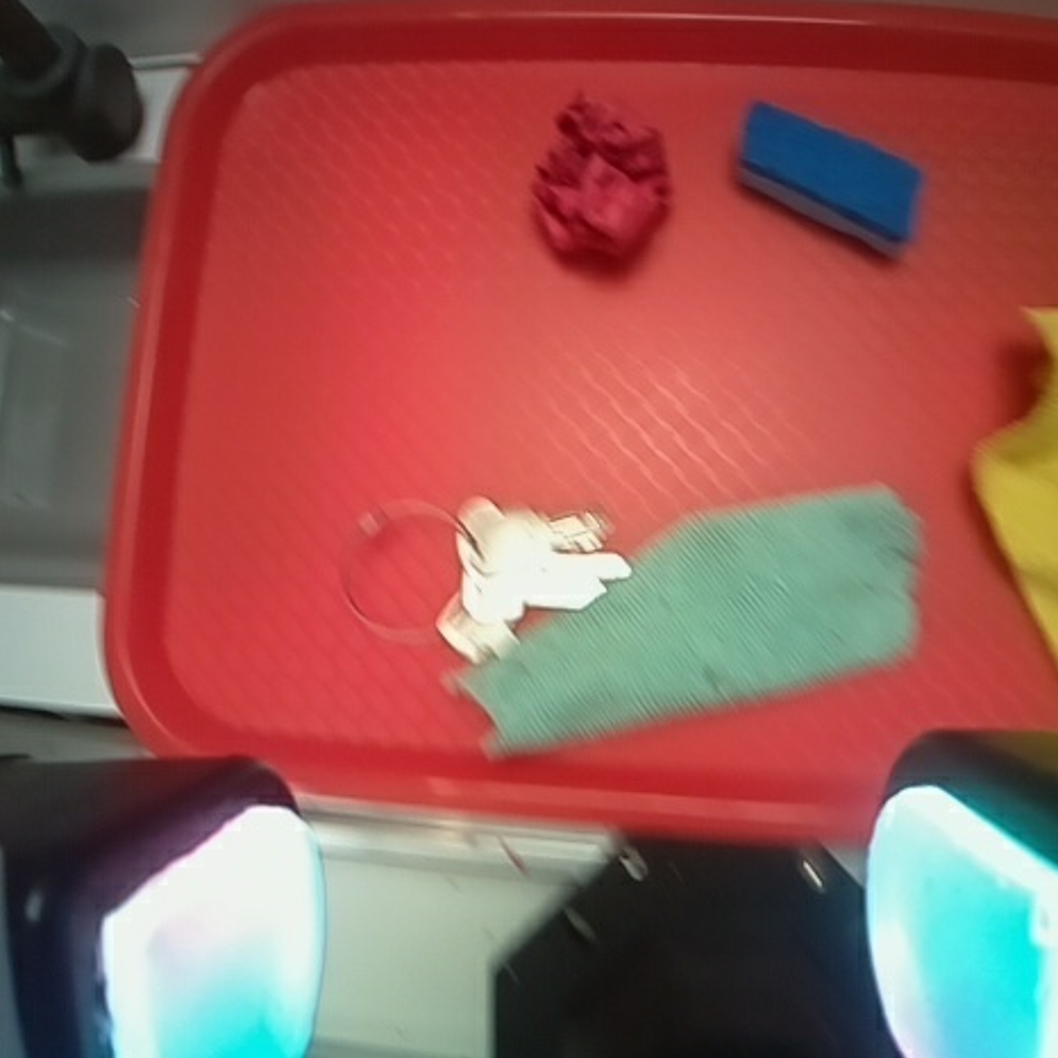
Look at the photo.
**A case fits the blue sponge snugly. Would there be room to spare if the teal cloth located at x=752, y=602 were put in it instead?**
No.

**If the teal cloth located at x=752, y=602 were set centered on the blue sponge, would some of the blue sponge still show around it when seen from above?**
No.

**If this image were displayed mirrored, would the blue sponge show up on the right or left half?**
Left.

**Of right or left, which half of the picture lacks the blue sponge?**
Left.

